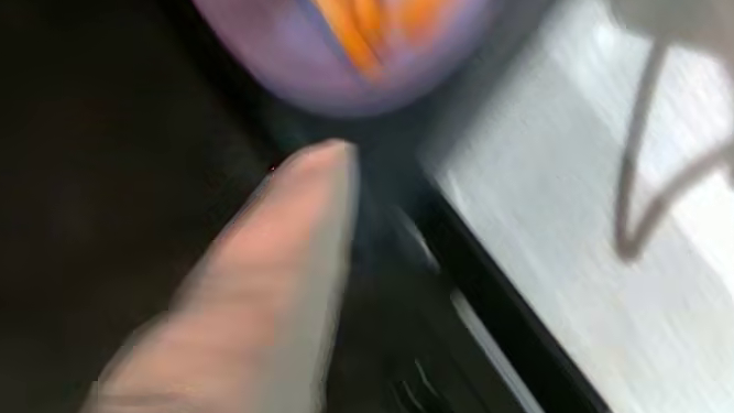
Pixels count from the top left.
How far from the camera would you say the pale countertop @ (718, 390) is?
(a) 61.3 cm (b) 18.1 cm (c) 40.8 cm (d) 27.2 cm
(d) 27.2 cm
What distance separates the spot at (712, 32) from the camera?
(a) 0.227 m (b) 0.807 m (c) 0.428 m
(a) 0.227 m
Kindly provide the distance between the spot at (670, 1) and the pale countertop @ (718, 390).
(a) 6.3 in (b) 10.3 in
(a) 6.3 in
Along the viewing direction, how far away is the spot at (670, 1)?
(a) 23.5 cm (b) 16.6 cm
(a) 23.5 cm
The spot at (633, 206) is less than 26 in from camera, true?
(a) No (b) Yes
(b) Yes
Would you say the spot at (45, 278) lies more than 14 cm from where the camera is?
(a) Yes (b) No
(a) Yes
